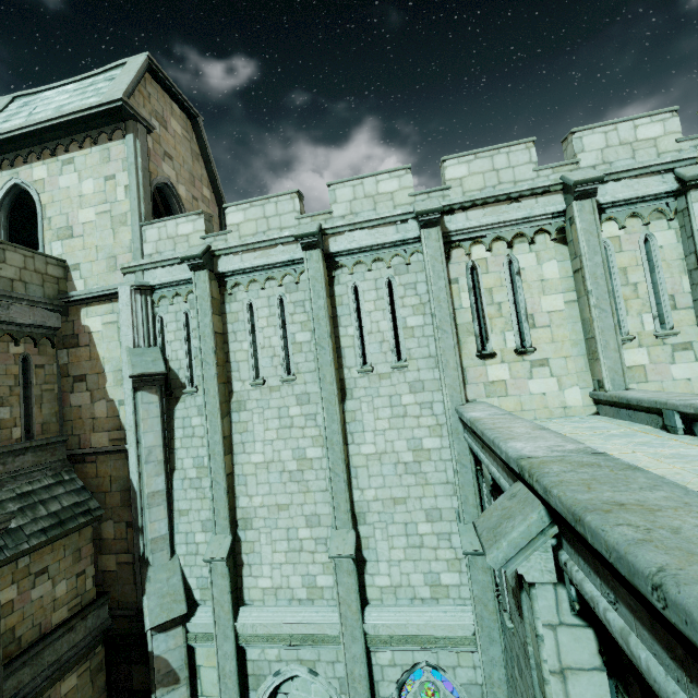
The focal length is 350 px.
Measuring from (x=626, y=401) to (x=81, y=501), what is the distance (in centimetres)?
1416

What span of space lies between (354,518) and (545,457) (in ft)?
22.6

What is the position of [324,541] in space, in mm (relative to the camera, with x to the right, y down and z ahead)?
(-653, 5123, 9289)

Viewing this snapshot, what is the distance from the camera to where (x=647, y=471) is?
8.92 ft

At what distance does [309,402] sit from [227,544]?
4.29m

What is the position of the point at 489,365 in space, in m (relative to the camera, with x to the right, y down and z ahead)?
(3.67, 0.44, 9.14)

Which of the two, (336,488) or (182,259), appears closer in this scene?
(336,488)

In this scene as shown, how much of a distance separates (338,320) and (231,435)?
15.1 ft

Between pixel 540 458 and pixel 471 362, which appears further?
pixel 471 362

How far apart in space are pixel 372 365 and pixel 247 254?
16.2 feet

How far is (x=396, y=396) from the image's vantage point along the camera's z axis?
31.0ft

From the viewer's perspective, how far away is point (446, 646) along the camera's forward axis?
8.20 metres

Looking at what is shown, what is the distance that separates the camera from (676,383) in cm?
830

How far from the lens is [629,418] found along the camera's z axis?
7254 mm

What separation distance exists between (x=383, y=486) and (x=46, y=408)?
33.7 ft

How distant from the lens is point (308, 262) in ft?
31.5

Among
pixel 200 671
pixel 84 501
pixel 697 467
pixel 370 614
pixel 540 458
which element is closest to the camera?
pixel 540 458

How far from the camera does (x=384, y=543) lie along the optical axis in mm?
9016

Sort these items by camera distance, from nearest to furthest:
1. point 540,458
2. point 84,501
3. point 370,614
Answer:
point 540,458 < point 370,614 < point 84,501

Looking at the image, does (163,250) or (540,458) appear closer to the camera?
(540,458)

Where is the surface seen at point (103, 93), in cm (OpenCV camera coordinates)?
(-801, -833, 1137)

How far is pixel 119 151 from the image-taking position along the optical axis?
11.4m

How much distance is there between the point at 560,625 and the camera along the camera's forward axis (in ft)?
10.0
